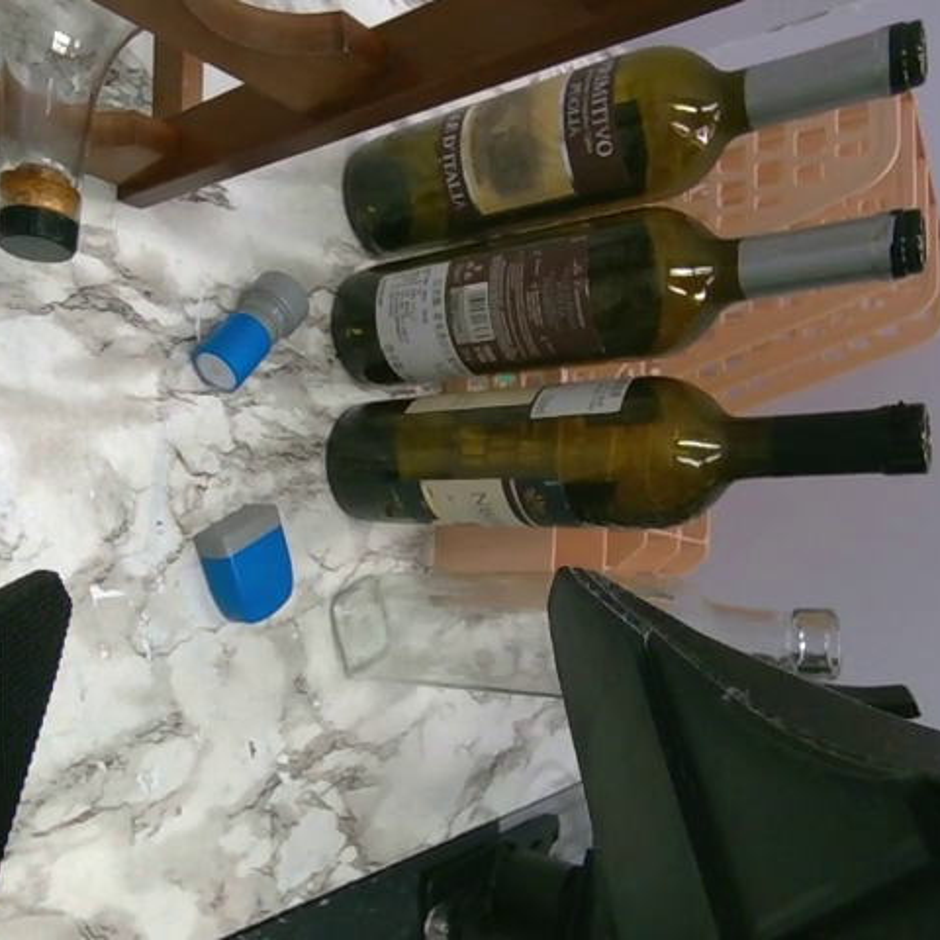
**Question:** The white label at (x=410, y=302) doesn't move. Which direction in the frame, up or down, does the wine bottle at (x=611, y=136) have to travel to reach it?
**Answer:** down

**Question:** which direction does the white label need to be dragged to reach the wine bottle, right or left?
**Answer:** right

